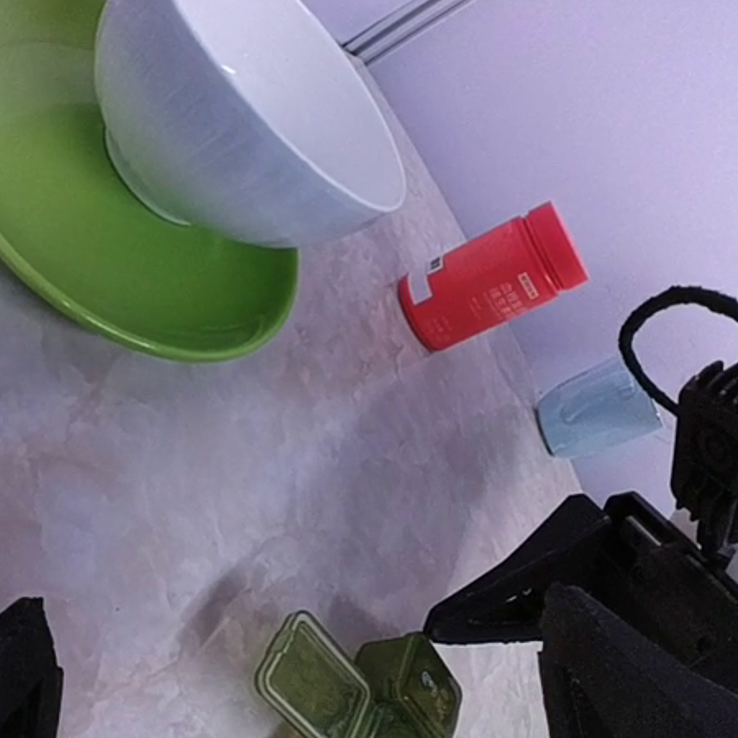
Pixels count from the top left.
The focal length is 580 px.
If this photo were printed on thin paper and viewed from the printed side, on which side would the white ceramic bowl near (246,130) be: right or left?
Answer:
left
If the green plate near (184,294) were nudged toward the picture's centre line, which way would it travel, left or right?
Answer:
right
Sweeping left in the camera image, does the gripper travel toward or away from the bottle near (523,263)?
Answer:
away from
